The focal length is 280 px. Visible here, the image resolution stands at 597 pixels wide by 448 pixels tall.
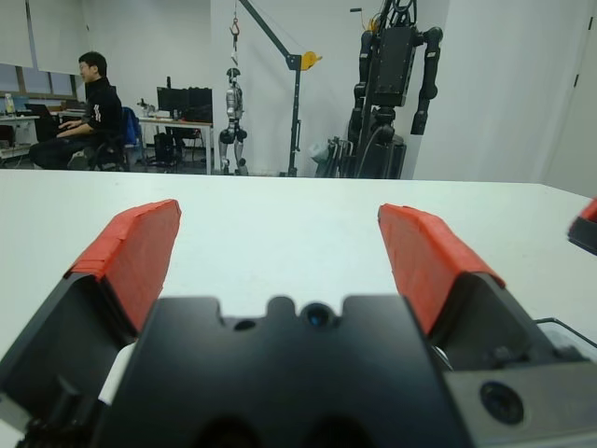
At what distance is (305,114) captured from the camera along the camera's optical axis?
2.567m

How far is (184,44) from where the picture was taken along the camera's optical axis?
3.103m

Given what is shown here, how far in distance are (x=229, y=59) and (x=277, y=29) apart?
18.14 inches

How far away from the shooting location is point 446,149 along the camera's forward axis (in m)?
2.268

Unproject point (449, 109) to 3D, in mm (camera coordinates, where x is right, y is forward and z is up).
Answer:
(1286, 2149, 969)

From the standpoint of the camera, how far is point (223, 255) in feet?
0.996

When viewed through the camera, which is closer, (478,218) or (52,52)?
(478,218)

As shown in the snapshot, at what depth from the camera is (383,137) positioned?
1.469 m

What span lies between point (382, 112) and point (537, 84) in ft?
5.350

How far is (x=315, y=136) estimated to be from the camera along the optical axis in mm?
2638

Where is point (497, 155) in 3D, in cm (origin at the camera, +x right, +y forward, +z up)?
(177.7, 229.4, 66.1)

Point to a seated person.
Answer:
[104, 101]

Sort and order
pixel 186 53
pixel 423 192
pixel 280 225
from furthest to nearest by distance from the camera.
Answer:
1. pixel 186 53
2. pixel 423 192
3. pixel 280 225

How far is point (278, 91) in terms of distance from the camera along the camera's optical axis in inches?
98.24

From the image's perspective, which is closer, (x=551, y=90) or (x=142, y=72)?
(x=551, y=90)

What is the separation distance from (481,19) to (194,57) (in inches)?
107.76

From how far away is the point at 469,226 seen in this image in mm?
444

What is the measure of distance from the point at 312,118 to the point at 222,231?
2490 mm
